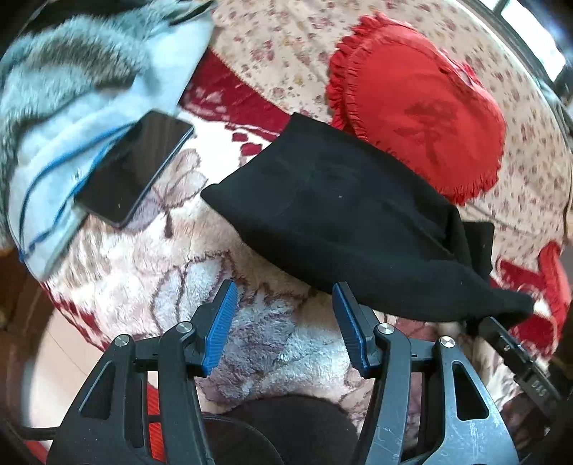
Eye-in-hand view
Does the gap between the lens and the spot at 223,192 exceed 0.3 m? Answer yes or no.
no
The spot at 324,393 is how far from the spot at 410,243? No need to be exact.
about 0.18 m
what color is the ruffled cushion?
The ruffled cushion is red.
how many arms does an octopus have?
An octopus has eight arms.
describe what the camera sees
A black gripper with blue fingertips is facing a floral-covered seat with a dark piece of clothing, a phone, some light blue fabric and a red cushion on it.
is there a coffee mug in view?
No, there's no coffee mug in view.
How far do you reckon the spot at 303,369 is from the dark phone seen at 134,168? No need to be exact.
about 0.25 m
